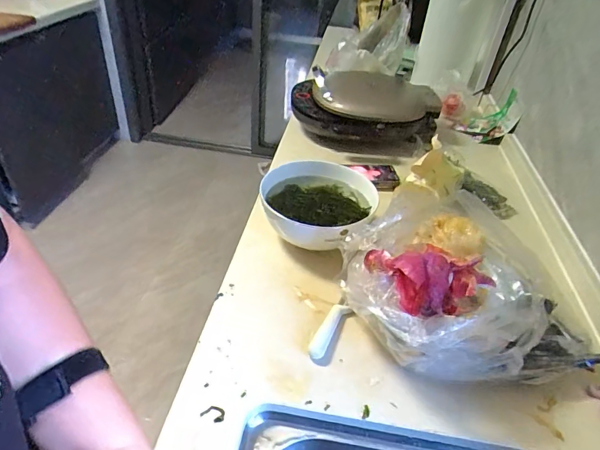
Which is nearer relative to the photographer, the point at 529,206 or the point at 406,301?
the point at 406,301

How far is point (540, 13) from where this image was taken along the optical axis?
3.655ft

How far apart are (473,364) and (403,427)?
12.0 cm

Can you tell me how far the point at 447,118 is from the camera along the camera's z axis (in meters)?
1.27

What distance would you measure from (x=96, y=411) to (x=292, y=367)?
296 mm

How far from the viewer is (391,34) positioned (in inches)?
54.97

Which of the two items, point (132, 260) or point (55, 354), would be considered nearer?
point (55, 354)

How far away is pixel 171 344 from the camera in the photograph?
149.0 centimetres

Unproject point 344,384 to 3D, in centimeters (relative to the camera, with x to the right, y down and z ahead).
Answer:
(5.9, 21.2, 54.4)

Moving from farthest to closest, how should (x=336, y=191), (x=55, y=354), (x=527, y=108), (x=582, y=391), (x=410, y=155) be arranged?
(x=527, y=108), (x=410, y=155), (x=336, y=191), (x=582, y=391), (x=55, y=354)

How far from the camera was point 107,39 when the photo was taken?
7.618 ft

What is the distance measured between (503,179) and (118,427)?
95.3 centimetres

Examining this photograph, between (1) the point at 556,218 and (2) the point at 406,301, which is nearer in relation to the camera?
(2) the point at 406,301

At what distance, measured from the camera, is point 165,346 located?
1487mm

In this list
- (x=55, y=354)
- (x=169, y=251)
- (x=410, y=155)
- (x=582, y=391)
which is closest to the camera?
(x=55, y=354)

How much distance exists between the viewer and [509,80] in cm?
127.9

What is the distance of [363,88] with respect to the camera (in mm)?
1132

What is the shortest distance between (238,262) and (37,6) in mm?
2287

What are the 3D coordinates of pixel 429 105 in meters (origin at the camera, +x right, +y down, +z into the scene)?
(0.348, -0.320, 1.103)

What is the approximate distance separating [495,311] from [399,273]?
0.398 ft

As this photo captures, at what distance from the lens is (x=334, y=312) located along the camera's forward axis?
0.62 m

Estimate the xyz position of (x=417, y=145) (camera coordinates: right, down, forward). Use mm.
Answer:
(309, -211, 1085)

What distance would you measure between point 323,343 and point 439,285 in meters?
0.17
